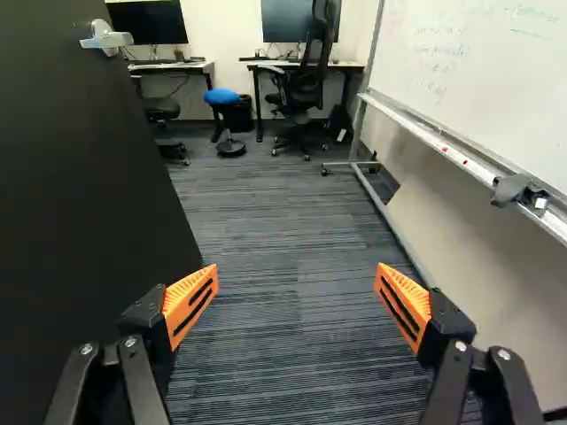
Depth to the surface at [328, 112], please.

Around 2.93 metres

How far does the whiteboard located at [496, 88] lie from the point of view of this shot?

Around 0.64 metres

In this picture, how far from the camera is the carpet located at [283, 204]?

Around 1.65 metres

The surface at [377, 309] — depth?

Around 1.02 metres

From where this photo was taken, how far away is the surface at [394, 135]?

Around 1.75 metres

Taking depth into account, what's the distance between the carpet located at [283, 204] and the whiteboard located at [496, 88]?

Around 1.26 metres

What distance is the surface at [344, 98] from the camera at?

Around 2.73 metres

